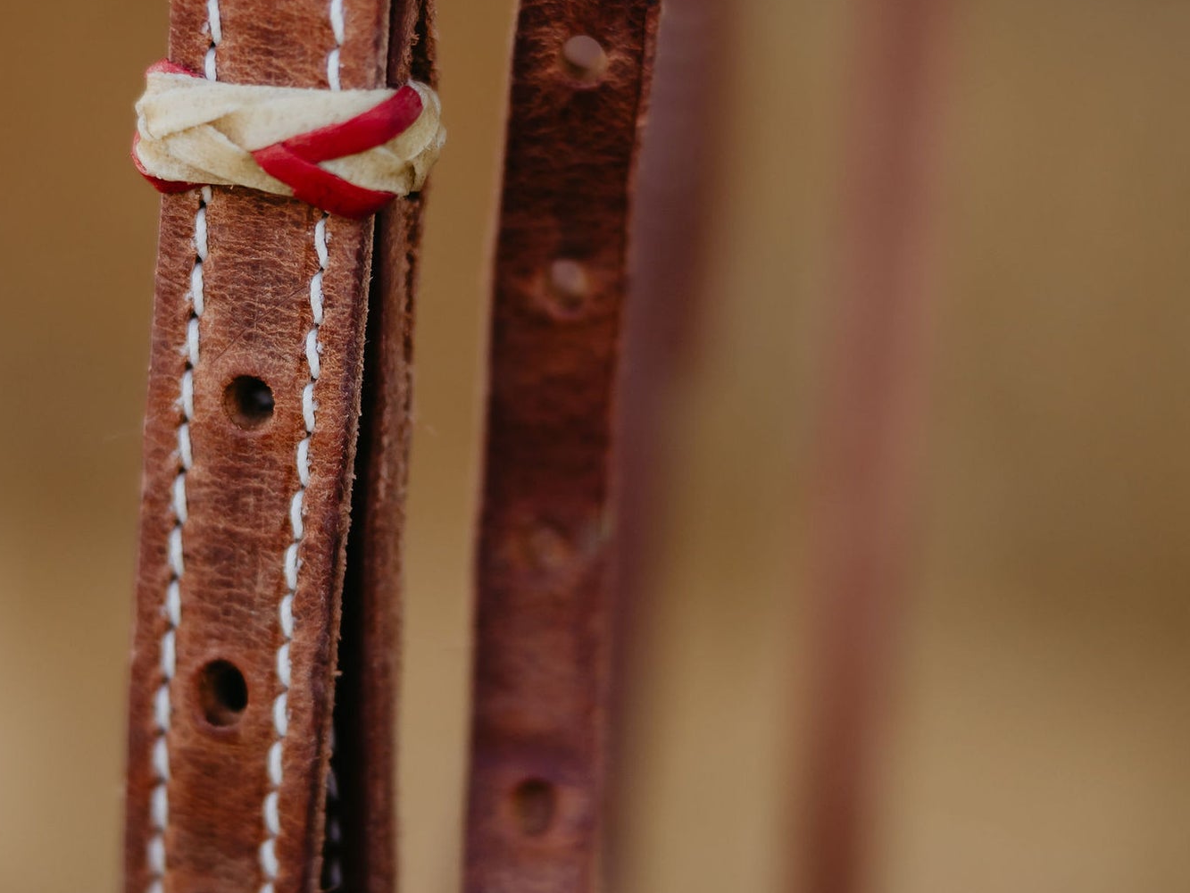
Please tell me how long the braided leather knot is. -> 2.4 centimeters
